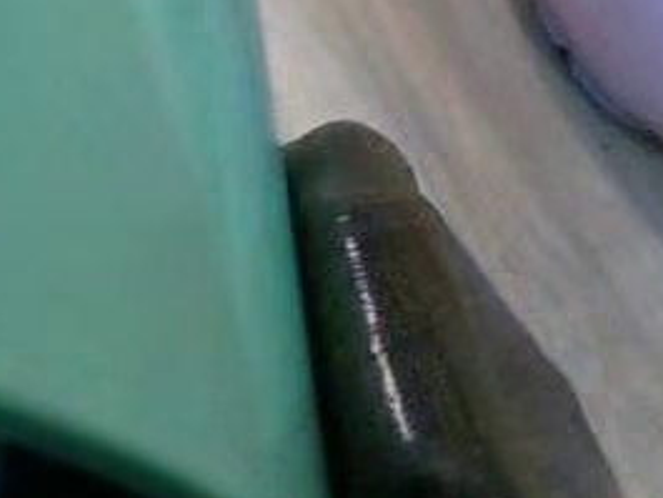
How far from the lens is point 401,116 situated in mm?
243

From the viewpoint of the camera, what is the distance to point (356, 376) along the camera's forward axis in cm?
6.3

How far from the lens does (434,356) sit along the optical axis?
63 millimetres

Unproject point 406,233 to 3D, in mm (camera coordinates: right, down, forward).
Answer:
(5, -1, 71)

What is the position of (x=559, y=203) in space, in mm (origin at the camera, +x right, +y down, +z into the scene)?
(59, -12, 275)

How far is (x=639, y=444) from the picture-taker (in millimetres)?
245

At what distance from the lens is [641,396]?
0.256 m

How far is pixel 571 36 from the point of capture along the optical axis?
30.3cm

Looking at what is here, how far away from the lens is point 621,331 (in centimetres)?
26.4

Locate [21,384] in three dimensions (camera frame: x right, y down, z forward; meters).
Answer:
(-0.017, 0.007, 0.053)

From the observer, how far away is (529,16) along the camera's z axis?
1.053 feet

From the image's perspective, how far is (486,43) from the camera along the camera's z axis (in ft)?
0.955

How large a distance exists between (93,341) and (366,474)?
0.018 meters

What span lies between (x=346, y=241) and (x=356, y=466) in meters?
0.016
